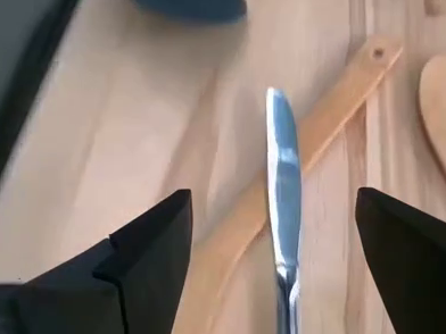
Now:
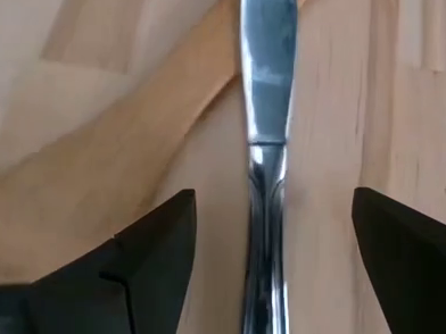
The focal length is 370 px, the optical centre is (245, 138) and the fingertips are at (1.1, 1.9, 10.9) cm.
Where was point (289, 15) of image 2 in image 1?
[296, 178]
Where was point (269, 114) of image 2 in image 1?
[287, 243]
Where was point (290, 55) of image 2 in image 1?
[298, 205]
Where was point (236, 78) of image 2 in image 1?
[267, 223]
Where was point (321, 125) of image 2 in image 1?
[320, 254]
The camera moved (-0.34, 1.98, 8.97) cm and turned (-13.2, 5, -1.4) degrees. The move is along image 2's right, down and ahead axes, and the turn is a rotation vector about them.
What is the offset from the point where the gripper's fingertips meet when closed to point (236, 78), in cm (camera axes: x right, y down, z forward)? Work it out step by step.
Same point in image 1: (267, 223)
Lens distortion: small
Corrected for the turn = (267, 223) rotated by (13.2, -5, 1.4) degrees = (233, 136)
Parallax in y = 136 − 78 = 58 px
Pixels from centre = 136 − 138 = -2 px
Depth = (focal length × move down − pixels from centre × move ahead) ÷ parallax = (370 × 1.98 − (-2) × 8.97) ÷ 58 = (732.6 − (-17.94)) ÷ 58 = 750.54 ÷ 58 = 12.9 cm
Right of the camera = (x − centre x) × depth ÷ focal length = (236 − 245) × 12.9 ÷ 370 = -0.3 cm
Down from the camera = (y − centre y) × depth ÷ focal length = (78 − 138) × 12.9 ÷ 370 = -2.1 cm
Offset = (right, down, depth) − fingertips = (-0.3, -2.1, 12.9) − (1.1, 1.9, 10.9) = (-1.4, -4.0, 2.0) cm
Between the fingers? no
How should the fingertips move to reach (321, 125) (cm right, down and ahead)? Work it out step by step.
Same point in image 1: (320, 254)
Lens distortion: small
Corrected for the turn = (320, 254) rotated by (13.2, -5, 1.4) degrees = (283, 166)
Parallax in y = 166 − 125 = 41 px
Pixels from centre = 166 − 138 = 28 px
Depth = (focal length × move down − pixels from centre × move ahead) ÷ parallax = (370 × 1.98 − 28 × 8.97) ÷ 41 = (732.6 − 251.16) ÷ 41 = 481.44 ÷ 41 = 11.7 cm
Right of the camera = (x − centre x) × depth ÷ focal length = (321 − 245) × 11.7 ÷ 370 = 2.4 cm
Down from the camera = (y − centre y) × depth ÷ focal length = (125 − 138) × 11.7 ÷ 370 = -0.4 cm
Offset = (right, down, depth) − fingertips = (2.4, -0.4, 11.7) − (1.1, 1.9, 10.9) = (1.3, -2.3, 0.8) cm
Between the fingers? no
